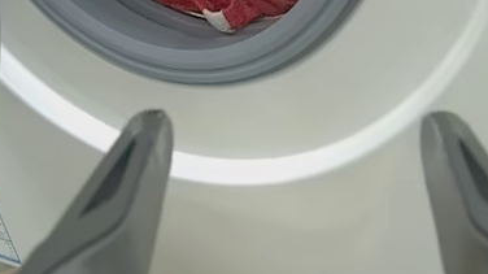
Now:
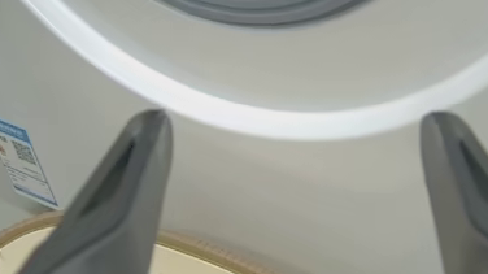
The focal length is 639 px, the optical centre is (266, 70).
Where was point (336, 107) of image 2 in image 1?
[279, 153]
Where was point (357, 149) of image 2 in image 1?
[299, 190]
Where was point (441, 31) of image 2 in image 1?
[364, 83]
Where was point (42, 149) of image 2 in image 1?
[5, 210]
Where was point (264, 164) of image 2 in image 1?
[217, 209]
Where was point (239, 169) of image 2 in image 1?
[195, 215]
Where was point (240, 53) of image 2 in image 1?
[192, 109]
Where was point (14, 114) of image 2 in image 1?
out of view
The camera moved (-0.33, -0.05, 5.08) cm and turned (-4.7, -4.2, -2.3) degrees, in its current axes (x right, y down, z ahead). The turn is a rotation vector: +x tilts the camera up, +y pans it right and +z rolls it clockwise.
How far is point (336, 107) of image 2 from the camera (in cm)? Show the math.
In image 1: (279, 153)
Lens distortion: small
With the camera's turn undone = (279, 153) rotated by (4.7, 4.2, 2.3) degrees = (323, 102)
Disparity in x = 323 - 336 = -13 px
Pixels from centre = 323 - 266 = 57 px
Depth = (focal length * move right - pixels from centre * move ahead) / disparity = (639 * (-0.33) - 57 * 5.08) / (-13) = (-210.87 - 289.56) / (-13) = -500.43 / (-13) = 38.5 cm
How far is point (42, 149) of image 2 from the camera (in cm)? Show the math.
In image 1: (5, 210)
Lens distortion: small
With the camera's turn undone = (5, 210) rotated by (4.7, 4.2, 2.3) degrees = (57, 144)
Disparity in x = 57 - 42 = 15 px
Pixels from centre = 57 - 266 = -209 px
Depth = (focal length * move right - pixels from centre * move ahead) / disparity = (639 * (-0.33) - (-209) * 5.08) / 15 = (-210.87 - (-1061.72)) / 15 = 850.85 / 15 = 56.7 cm
